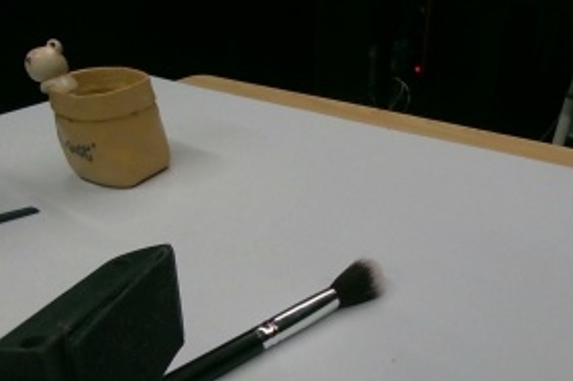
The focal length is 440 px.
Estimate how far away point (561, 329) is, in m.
0.23
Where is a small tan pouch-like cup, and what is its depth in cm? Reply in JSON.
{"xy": [109, 121], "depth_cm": 32.7}
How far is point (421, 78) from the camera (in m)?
1.95
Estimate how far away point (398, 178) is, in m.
0.36
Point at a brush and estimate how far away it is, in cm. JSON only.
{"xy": [355, 288], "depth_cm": 23.4}
